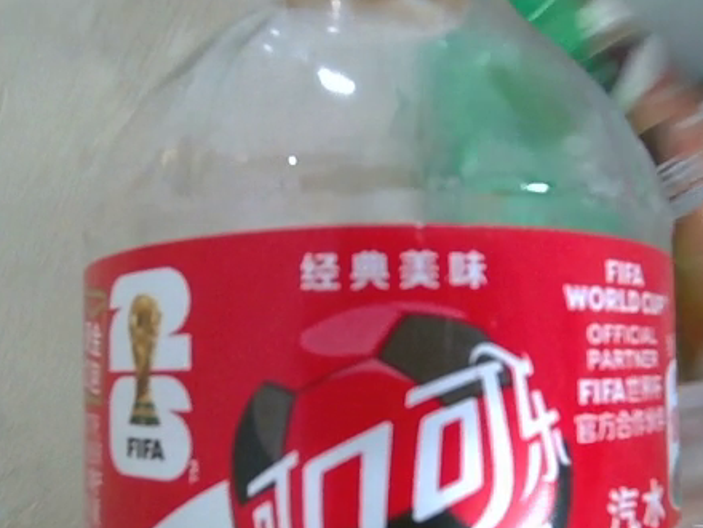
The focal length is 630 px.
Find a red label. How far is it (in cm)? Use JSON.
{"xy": [382, 452], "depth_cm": 5.2}
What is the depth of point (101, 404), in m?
0.063
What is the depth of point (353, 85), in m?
0.062
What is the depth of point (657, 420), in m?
0.064
